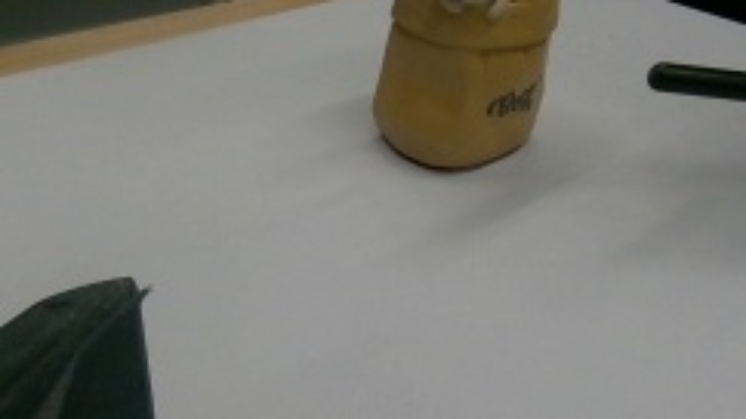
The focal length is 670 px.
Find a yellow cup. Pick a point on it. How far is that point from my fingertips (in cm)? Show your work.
Where the fingertips would meet: at (465, 316), depth ~ 11.4 cm
Yellow cup: at (457, 90), depth ~ 29.5 cm
Ahead = object depth - fingertip depth = 29.5 - 11.4 = 18.1 cm
Right of the fingertips ~ 1.2 cm
Down from the fingertips ~ -8.7 cm
Total distance = sqrt(ahead**2 + right**2 + down**2) = sqrt(18.1**2 + 1.2**2 + (-8.7)**2) = 20.1 cm
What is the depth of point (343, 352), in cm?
22.3
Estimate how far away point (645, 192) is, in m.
0.319
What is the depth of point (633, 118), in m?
0.380
